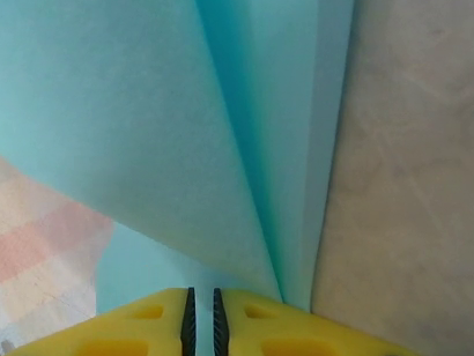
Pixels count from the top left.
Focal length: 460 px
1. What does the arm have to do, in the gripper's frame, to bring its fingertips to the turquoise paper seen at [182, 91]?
Left: 0.004 m, up: 0.050 m and back: 0.006 m.
